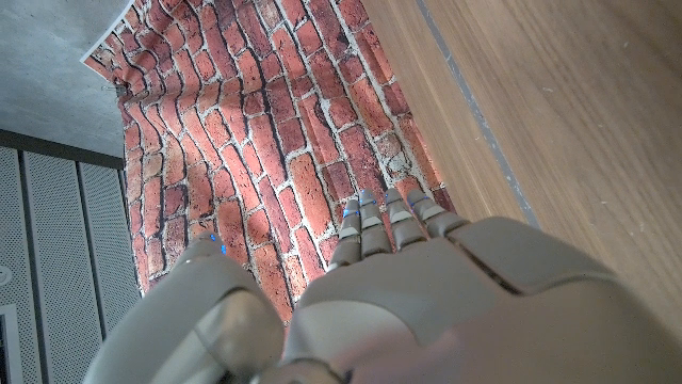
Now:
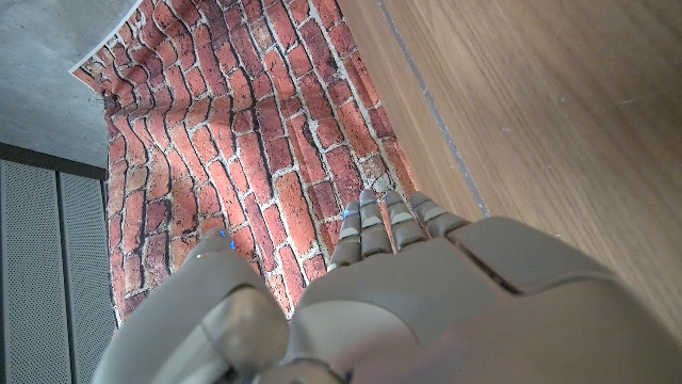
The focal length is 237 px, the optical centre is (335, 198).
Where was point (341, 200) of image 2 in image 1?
[356, 180]
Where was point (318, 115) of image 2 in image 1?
[329, 94]
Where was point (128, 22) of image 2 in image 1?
[134, 6]
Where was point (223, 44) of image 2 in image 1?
[230, 24]
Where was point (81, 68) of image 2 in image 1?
[91, 57]
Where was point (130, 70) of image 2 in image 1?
[139, 56]
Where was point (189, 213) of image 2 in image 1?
[205, 198]
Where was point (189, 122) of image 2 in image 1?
[200, 106]
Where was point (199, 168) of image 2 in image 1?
[213, 152]
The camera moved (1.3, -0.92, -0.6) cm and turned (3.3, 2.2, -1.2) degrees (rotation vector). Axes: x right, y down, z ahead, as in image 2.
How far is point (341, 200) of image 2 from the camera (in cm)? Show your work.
In image 1: (356, 180)
Lens distortion: small
With the camera's turn undone = (356, 180) rotated by (-3.3, -2.2, 1.2) degrees = (347, 194)
Disparity in x = 347 - 341 = 6 px, too small to triangulate
Depth ~ 54.0 cm
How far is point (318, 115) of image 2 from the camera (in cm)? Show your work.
In image 1: (329, 94)
Lens distortion: small, but non-square pixels can throw off triangulation
Depth ~ 62.7 cm
